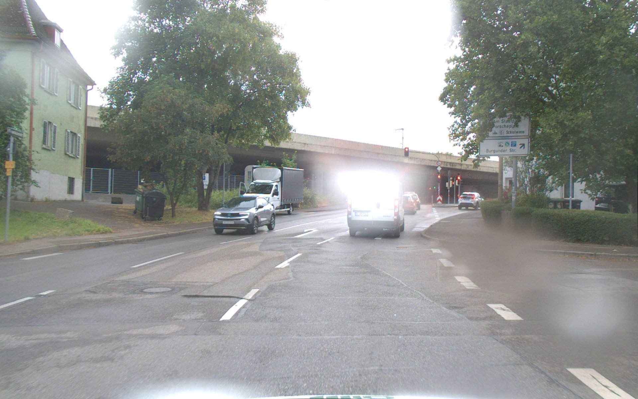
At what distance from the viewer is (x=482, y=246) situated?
17.2 m

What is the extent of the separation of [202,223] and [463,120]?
1369 centimetres

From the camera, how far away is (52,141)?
28.9m

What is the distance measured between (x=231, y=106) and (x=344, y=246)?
49.8 ft

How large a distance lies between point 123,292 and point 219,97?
74.4 ft

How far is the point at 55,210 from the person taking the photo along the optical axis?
24.4 m

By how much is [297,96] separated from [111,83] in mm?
11136

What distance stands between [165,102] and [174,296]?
62.9 feet

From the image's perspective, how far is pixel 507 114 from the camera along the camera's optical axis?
2158 centimetres

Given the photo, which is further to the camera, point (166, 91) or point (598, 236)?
point (166, 91)

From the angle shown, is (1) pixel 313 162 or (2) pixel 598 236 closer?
(2) pixel 598 236

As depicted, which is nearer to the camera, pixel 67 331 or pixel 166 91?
pixel 67 331

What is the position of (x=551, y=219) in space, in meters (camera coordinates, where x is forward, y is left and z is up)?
(18.27, -7.73, -0.76)

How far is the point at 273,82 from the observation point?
31377 millimetres

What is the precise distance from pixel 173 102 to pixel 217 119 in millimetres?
4509

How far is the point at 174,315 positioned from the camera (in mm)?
6983

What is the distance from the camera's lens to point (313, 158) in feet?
215

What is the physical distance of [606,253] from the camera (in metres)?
14.4

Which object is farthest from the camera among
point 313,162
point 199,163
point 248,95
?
point 313,162

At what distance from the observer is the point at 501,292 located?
9.00m

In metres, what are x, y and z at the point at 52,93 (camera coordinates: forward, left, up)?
(28.70, 14.52, 5.26)

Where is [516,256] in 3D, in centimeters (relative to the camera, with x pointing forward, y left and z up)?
(1455, -520, -156)

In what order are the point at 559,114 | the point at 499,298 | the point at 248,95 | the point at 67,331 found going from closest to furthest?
the point at 67,331 < the point at 499,298 < the point at 559,114 < the point at 248,95
